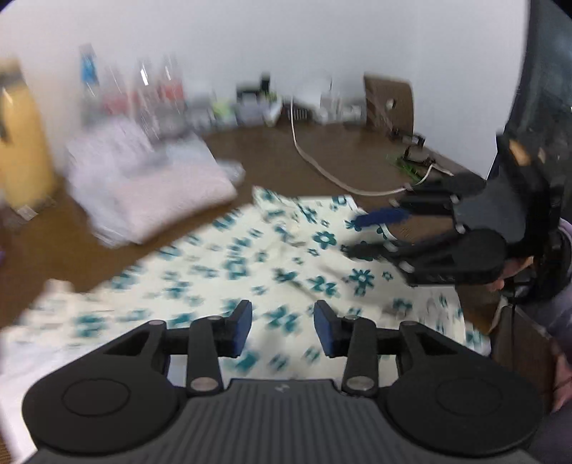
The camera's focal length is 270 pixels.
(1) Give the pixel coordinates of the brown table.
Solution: (x=271, y=168)
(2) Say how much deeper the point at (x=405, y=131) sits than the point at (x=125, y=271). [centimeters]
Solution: 49.2 cm.
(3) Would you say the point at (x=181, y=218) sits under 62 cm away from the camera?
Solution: Yes.
